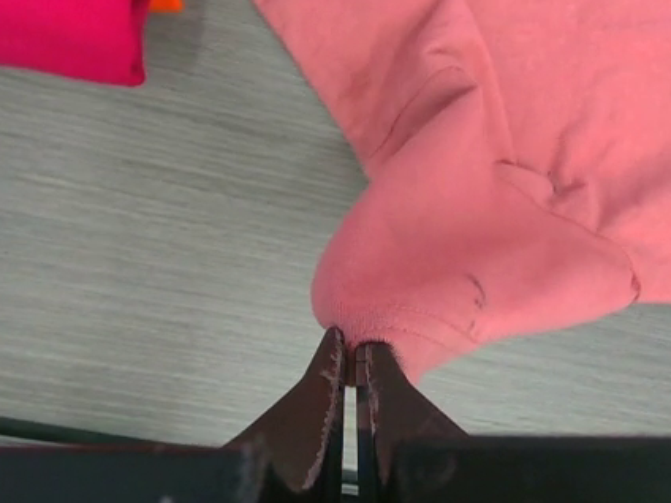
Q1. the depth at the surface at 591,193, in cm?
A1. 30.6 centimetres

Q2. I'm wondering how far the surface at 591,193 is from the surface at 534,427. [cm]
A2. 13.3 centimetres

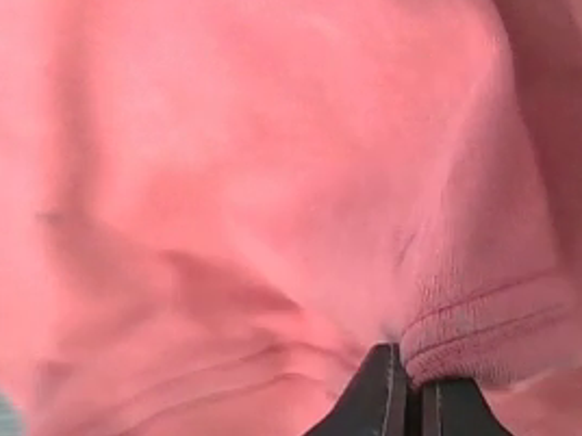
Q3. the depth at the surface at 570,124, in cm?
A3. 16.6 centimetres

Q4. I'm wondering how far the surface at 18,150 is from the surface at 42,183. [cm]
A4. 1.2 centimetres

